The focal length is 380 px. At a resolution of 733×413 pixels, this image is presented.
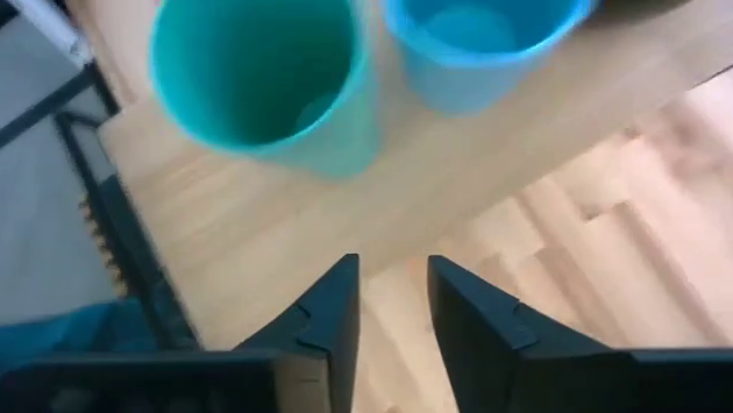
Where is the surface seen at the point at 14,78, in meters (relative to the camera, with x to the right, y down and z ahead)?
(-1.384, -0.503, 1.484)

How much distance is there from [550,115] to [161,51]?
0.21m

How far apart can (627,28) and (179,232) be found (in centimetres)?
31.4

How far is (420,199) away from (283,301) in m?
0.11

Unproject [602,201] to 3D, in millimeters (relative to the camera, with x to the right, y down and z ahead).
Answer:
(225, -4, 359)

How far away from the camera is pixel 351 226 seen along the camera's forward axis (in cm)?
24.5

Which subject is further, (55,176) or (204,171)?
(55,176)

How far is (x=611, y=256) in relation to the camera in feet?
1.16

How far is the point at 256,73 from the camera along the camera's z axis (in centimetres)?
18.3

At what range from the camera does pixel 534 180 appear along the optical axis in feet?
0.75

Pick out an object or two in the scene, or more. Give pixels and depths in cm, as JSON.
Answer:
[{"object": "green cup", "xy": [263, 78], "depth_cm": 19.2}]

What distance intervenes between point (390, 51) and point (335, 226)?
11.9 cm

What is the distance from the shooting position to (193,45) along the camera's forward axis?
0.14 meters

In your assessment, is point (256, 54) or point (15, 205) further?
point (15, 205)

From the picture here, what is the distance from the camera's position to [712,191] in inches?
13.61

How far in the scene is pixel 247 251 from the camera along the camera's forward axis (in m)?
0.25

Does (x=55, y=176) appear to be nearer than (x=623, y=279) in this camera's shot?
No

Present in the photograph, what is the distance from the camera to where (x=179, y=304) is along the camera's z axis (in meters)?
0.26
